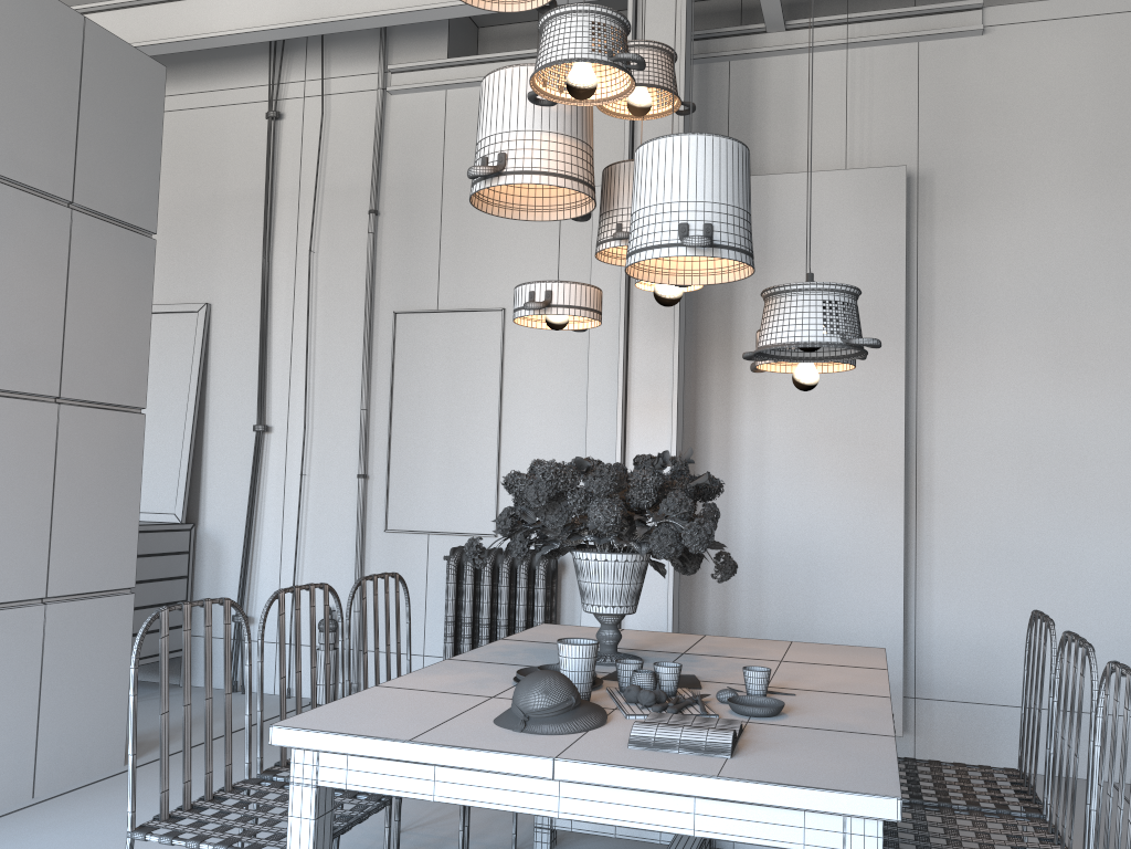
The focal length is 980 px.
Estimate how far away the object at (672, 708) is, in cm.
235.3
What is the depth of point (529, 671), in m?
2.54
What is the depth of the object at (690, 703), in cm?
228.7
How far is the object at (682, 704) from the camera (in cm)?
230.6
